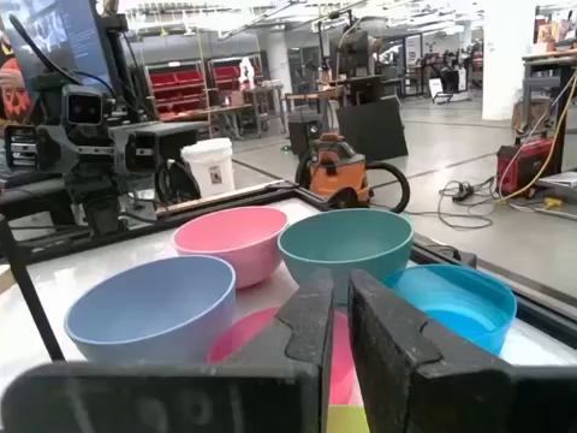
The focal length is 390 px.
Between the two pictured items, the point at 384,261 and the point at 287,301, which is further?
the point at 384,261

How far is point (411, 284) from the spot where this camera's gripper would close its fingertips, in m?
0.312

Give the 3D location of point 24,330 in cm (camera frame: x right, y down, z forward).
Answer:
(-31.9, 13.8, 47.8)

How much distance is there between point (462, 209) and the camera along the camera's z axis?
2.496 meters

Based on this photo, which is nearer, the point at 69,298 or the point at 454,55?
the point at 69,298

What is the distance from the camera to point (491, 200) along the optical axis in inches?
101.36

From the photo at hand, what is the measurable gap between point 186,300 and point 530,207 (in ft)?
8.325

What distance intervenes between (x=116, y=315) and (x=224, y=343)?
132 millimetres

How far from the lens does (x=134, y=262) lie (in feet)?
2.094

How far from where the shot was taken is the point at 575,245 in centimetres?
184.9

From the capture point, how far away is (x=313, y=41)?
447.2cm

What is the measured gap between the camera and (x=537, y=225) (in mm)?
2124

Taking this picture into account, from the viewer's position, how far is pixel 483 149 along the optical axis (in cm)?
335.8

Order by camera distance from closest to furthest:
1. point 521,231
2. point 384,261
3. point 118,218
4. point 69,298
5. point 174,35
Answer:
point 384,261 < point 69,298 < point 118,218 < point 521,231 < point 174,35

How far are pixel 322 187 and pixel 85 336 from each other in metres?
2.266

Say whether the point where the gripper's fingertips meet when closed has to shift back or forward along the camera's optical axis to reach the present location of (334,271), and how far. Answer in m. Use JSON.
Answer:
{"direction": "forward", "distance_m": 0.269}

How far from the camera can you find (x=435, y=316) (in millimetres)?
363

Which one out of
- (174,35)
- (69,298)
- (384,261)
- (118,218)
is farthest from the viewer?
(174,35)

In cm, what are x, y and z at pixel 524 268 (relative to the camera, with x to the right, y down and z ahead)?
(108.4, 24.0, 173.4)

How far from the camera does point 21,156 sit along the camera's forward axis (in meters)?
0.530

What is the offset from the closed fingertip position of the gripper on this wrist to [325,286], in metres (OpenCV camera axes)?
(-0.006, -0.003, -0.019)

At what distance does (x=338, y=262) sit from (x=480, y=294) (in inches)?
5.33

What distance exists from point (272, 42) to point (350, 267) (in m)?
4.566

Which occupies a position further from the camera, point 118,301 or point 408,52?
point 408,52

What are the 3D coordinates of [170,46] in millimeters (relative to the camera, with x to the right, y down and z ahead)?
(-1268, -1824, 4212)

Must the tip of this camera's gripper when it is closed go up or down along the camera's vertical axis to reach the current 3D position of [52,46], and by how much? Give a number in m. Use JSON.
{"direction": "up", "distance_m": 0.484}

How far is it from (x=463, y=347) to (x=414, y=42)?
16.681 ft
